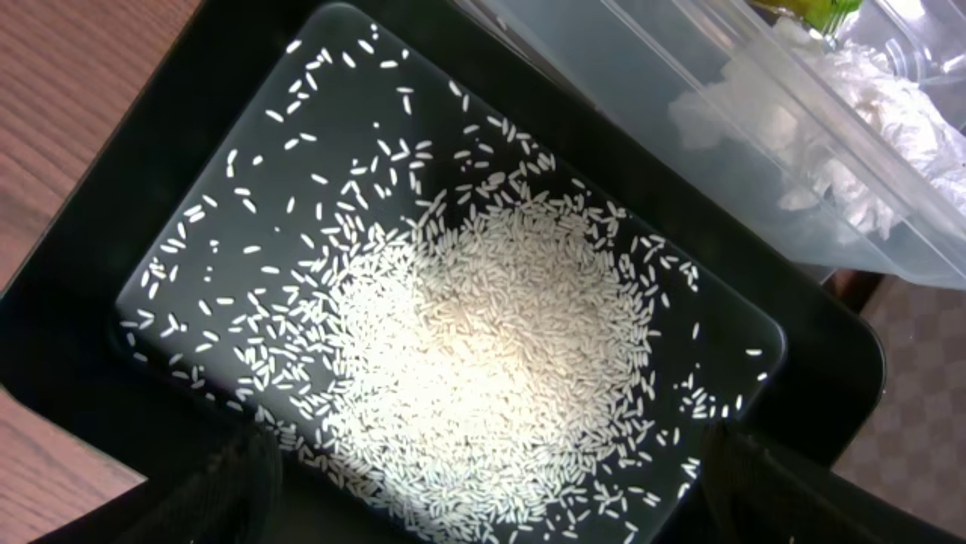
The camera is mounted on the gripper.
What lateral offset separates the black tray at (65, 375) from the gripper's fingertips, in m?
Close to 0.149 metres left.
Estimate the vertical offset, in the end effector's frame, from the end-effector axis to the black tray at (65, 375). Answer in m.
Shift 0.036 metres down.
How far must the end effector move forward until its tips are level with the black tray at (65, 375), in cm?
Roughly 6.7 centimetres.
